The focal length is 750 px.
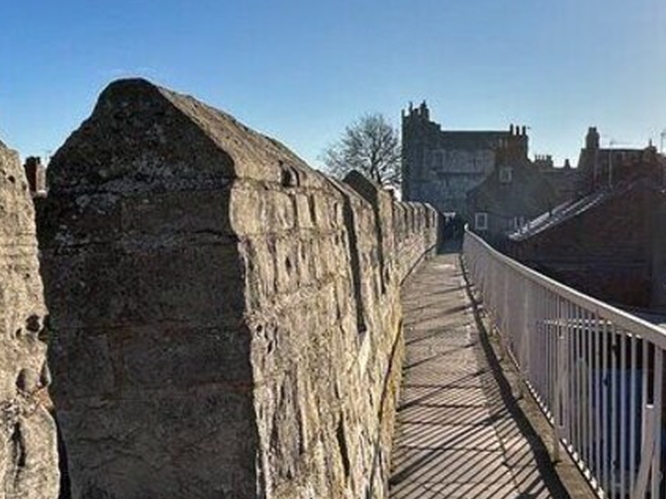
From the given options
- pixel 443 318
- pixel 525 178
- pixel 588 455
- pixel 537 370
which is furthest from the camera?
pixel 525 178

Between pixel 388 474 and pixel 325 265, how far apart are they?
2045mm

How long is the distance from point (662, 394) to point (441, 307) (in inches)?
339

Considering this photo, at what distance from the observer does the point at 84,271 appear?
1.82 meters

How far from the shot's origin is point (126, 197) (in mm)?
1817

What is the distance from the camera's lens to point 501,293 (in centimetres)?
830

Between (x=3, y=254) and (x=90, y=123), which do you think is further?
(x=90, y=123)

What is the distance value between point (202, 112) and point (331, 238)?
1.25m

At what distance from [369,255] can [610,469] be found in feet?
6.75

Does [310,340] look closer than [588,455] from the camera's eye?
Yes

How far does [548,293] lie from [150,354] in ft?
12.3

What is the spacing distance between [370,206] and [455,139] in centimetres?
6400

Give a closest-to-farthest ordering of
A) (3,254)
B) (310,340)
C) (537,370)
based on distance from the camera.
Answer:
(3,254)
(310,340)
(537,370)

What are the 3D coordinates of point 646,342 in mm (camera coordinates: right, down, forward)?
(1265, 376, 2889)

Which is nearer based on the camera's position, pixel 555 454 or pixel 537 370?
pixel 555 454

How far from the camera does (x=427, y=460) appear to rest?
4.77 meters

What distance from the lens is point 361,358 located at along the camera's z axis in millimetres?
3806

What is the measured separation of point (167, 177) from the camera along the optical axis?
1800 millimetres

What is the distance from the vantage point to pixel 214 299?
178 cm

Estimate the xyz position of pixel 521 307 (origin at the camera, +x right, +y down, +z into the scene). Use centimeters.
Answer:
(166, 51, 637)

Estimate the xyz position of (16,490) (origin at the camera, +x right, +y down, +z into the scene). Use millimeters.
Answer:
(-418, 322, 1042)

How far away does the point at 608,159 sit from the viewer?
127 feet

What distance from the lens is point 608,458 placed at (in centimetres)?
364
